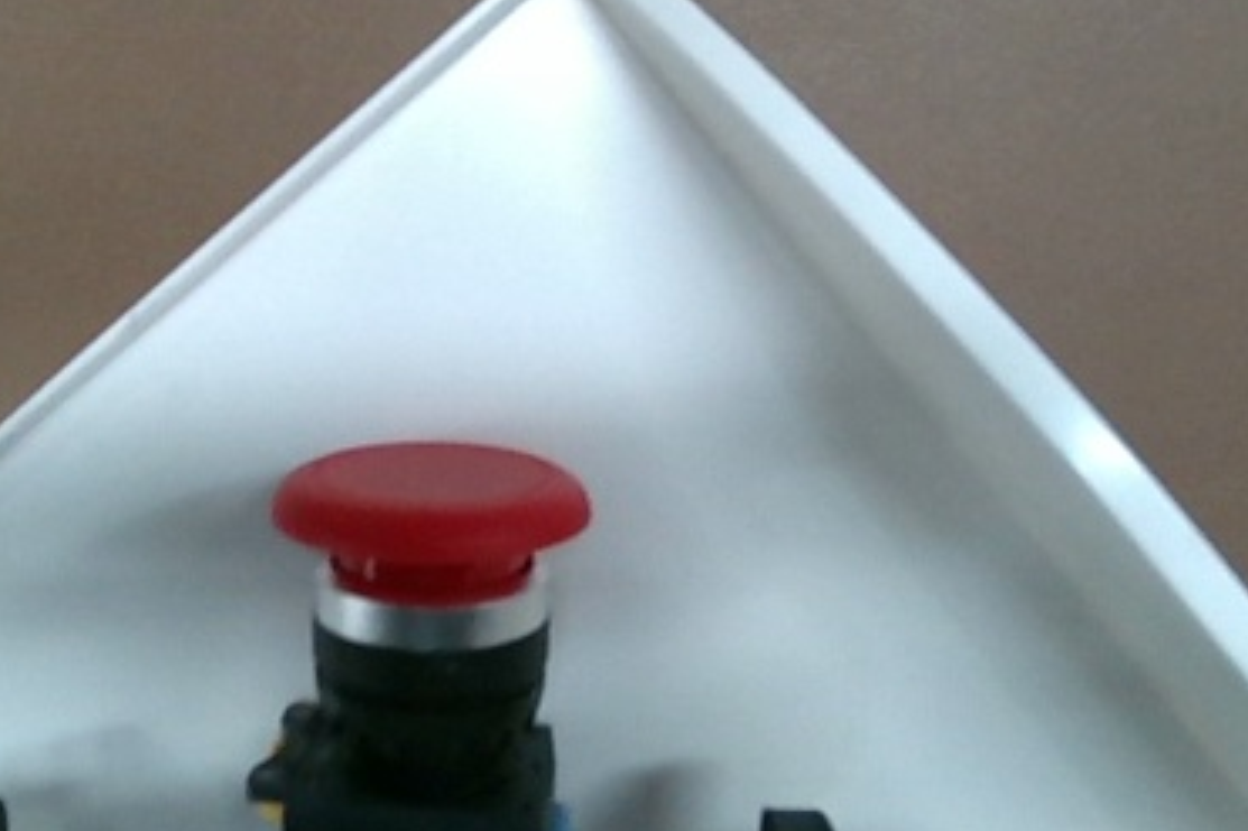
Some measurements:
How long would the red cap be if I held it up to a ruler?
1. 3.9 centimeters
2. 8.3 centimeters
1
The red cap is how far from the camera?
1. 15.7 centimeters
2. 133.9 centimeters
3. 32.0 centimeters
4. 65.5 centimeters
1
